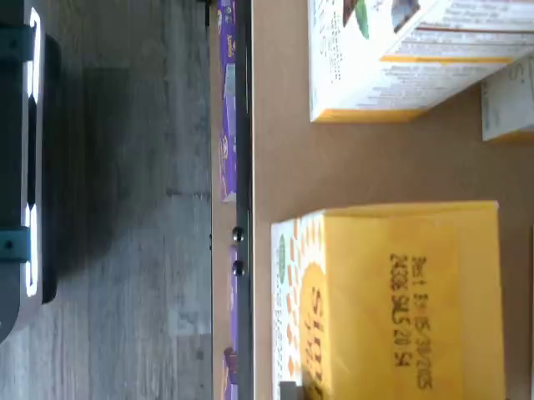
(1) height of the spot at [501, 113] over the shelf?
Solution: 18 millimetres.
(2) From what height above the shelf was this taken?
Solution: 251 millimetres.
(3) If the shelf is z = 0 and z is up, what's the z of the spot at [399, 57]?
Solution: 95 millimetres.
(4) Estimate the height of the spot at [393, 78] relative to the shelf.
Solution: 73 millimetres.
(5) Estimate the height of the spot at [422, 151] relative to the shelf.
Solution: 0 millimetres.
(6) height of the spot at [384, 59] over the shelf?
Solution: 93 millimetres.
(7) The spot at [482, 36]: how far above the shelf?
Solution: 114 millimetres.
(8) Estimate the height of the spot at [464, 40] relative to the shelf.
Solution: 111 millimetres.
